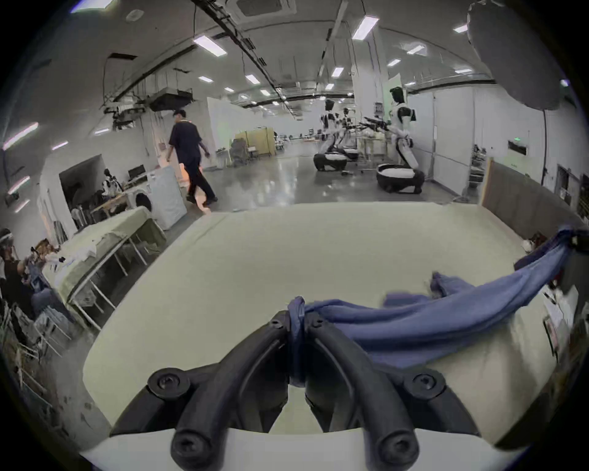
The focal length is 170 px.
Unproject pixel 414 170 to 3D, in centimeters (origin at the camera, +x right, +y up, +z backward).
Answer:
(170.7, 94.1, -198.3)

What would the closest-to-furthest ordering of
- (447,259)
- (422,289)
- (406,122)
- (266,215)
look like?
(422,289) < (447,259) < (266,215) < (406,122)

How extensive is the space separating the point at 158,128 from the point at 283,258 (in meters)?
7.947

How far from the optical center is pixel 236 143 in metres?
5.530

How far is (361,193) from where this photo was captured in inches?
89.22

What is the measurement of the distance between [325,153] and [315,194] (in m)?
1.510

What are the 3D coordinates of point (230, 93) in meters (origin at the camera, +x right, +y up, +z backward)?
(-2.716, 6.004, -5.390)

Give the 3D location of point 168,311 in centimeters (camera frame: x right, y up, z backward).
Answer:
(-39.1, -23.4, -41.4)

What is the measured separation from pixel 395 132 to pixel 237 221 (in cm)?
216.5

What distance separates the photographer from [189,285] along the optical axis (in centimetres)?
51.3

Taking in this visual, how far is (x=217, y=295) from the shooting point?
0.466 metres

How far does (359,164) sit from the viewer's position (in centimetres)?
382.3

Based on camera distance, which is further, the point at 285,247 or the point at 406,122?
the point at 406,122

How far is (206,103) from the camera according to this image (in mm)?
4560

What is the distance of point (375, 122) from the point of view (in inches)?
67.81

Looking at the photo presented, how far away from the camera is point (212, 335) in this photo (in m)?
0.354

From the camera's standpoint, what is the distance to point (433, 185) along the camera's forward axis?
239.6cm

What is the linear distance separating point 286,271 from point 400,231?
499 millimetres

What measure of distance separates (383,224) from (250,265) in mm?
575

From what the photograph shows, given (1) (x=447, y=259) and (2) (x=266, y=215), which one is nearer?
(1) (x=447, y=259)

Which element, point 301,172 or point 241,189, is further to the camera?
point 301,172

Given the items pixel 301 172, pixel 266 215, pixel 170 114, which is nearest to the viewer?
pixel 266 215

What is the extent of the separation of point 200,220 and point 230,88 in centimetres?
772.4
